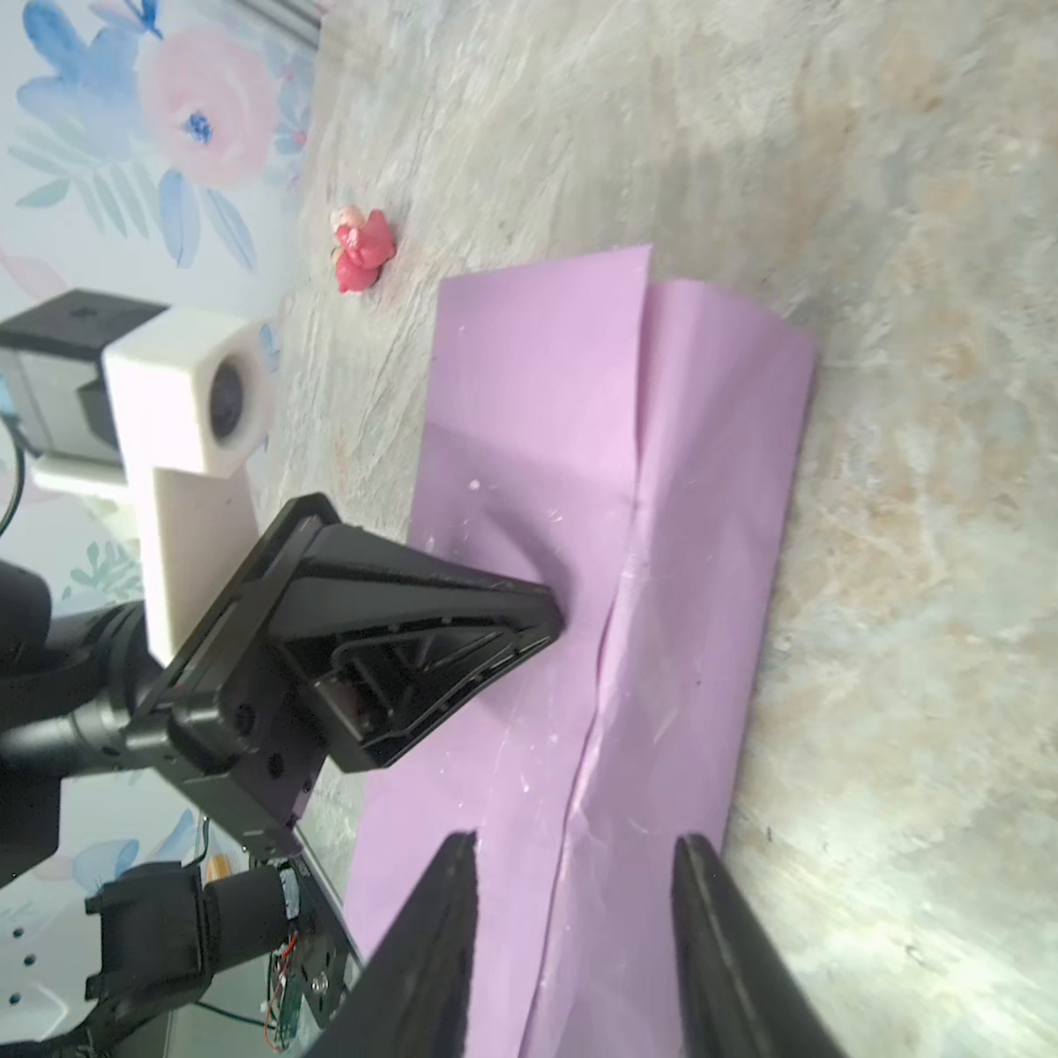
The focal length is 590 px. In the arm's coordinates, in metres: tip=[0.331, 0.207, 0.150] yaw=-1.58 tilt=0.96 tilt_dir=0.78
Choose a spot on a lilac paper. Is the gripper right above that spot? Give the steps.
Lilac paper: pixel (615, 406)
Going straight down, the gripper lands at: (875, 742)
Offset right in the picture ≈ -0.032 m
Offset up in the picture ≈ 0.092 m
Picture right, in the arm's axes = (cos(yaw), sin(yaw)) = (cos(-1.58), sin(-1.58)) = (-0.009, -1.000)
Picture up, in the arm's axes = (-sin(yaw), cos(yaw)) = (1.000, -0.009)
Move = offset right · picture right + offset up · picture up = -0.032 · (-0.009, -1.000) + 0.092 · (1.000, -0.009) = (0.092, 0.031) m
New position = tip + move = (0.331, 0.207) + (0.092, 0.031) = (0.423, 0.238) m
Distance to move = √(0.092² + 0.031²) = 0.097 m
Lined up (within 0.02 m)? 0.097 ≥ 0.02, so no
